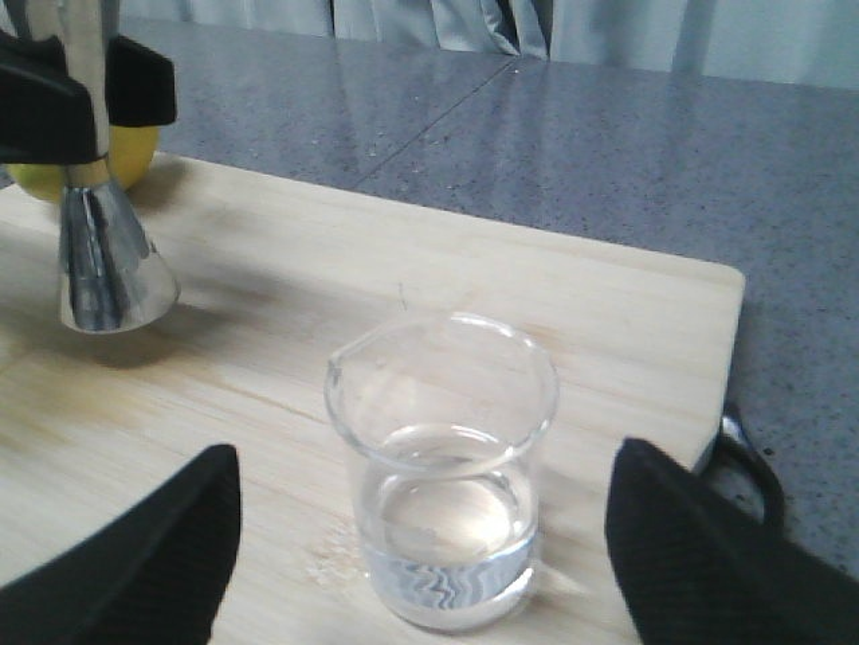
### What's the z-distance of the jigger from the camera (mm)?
223 millimeters.

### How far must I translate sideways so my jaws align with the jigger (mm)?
106 millimeters left.

